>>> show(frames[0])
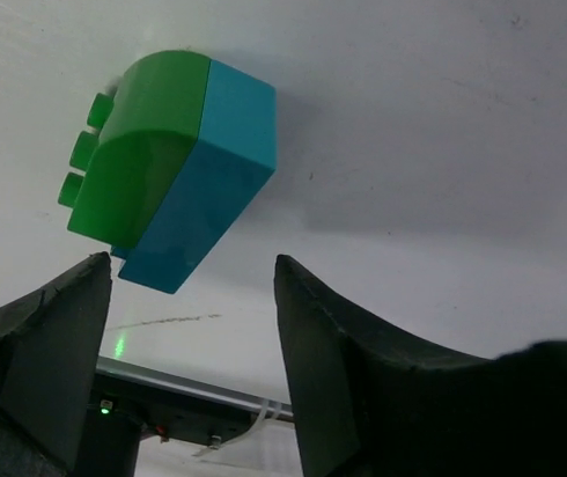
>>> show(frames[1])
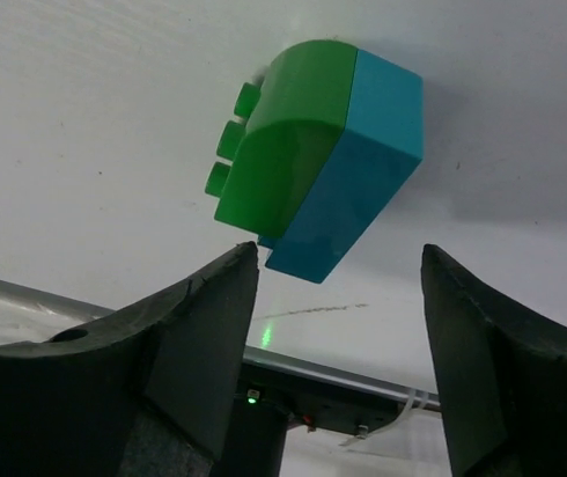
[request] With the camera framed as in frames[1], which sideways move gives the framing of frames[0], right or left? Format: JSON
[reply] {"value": "right"}
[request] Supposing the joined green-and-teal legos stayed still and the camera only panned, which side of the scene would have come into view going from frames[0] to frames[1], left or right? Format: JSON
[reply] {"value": "left"}
